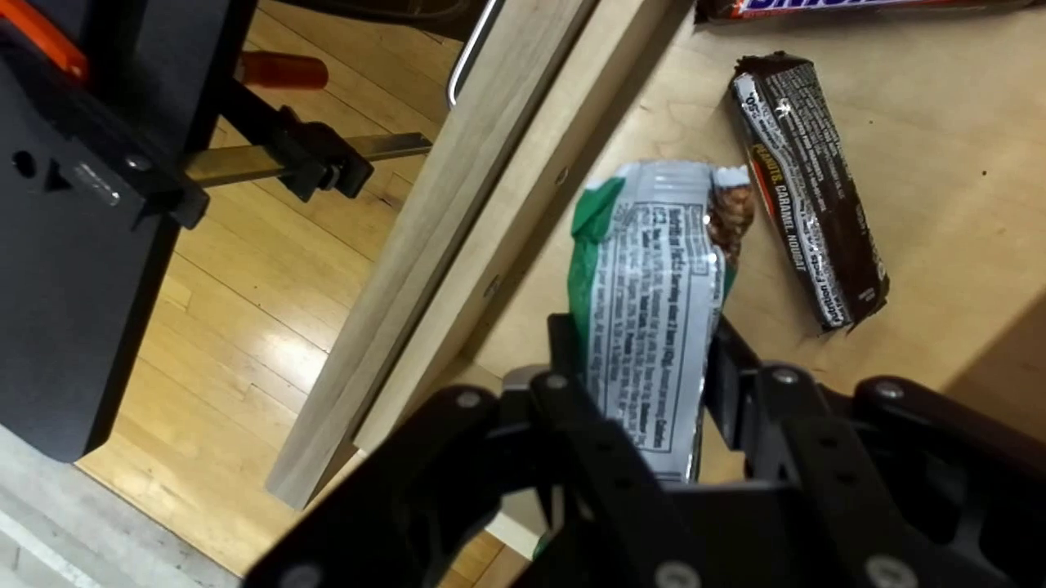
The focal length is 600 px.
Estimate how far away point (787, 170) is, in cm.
24.6
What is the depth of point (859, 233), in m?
0.245
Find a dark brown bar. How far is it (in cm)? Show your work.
Position in the image: (809, 189)
Opposite edges: (762, 55), (856, 325)
Size in the image = √((856 - 762)² + (325 - 55)²) = 286 px
Actual size ≈ 12.0 cm
Distance = focal length · actual size / size in the image = 600 · 12.0 / 286 = 25.2 cm
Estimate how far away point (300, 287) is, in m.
1.174
